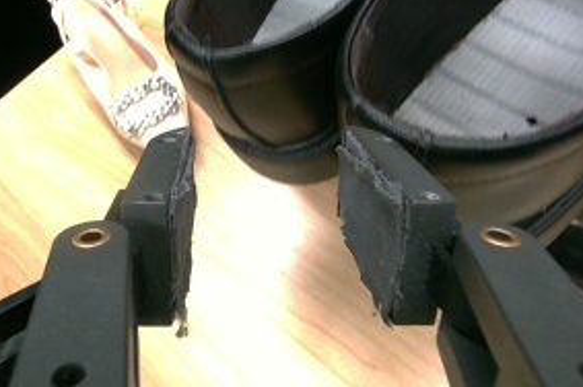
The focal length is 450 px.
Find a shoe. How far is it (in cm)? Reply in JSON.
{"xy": [136, 114], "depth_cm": 36.8}
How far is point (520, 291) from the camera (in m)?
0.058
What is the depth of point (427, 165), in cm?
9.6
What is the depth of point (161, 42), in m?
0.487
